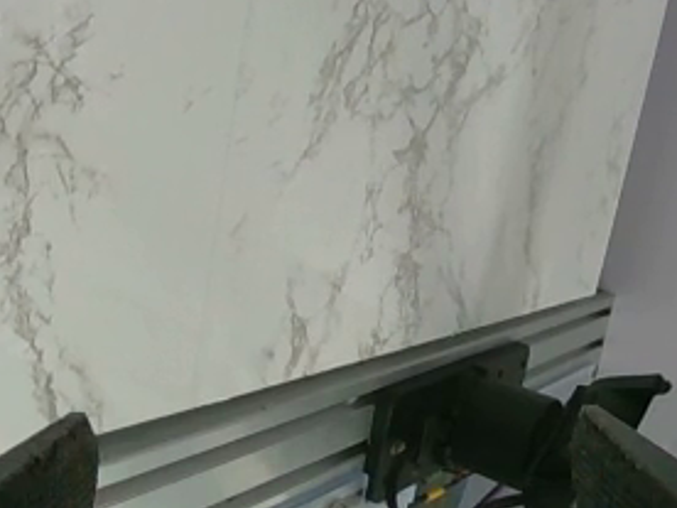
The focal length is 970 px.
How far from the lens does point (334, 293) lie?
1.561ft

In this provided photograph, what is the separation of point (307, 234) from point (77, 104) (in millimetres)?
152

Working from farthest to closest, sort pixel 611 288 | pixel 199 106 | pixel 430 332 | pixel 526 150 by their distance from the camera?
1. pixel 611 288
2. pixel 526 150
3. pixel 430 332
4. pixel 199 106

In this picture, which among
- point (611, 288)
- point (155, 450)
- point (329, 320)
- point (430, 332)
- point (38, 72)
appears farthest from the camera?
point (611, 288)

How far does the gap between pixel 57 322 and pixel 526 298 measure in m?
0.435

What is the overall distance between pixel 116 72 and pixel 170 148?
0.039 meters

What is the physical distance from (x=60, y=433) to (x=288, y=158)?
0.291 metres

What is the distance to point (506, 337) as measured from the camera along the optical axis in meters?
0.680

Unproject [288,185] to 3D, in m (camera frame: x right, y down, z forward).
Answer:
(-0.022, -0.029, 0.421)

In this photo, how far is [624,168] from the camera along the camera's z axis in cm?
80.6

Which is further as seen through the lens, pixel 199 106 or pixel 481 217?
pixel 481 217

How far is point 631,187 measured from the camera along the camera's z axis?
848mm

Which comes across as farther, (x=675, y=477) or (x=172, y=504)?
(x=172, y=504)

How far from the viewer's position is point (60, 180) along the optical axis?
31.7 cm

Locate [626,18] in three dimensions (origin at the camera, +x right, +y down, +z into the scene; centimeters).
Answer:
(21.2, -17.3, 71.8)

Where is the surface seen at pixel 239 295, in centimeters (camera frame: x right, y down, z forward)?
(-4.3, 1.8, 41.2)

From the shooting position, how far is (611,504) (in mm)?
123

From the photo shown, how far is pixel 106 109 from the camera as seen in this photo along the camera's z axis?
326mm

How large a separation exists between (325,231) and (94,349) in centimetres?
14.2

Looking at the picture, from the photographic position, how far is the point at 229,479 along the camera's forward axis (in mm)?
440

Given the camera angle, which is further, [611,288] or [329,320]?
[611,288]

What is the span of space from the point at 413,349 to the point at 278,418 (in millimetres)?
139

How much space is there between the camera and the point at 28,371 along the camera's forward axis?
325 millimetres
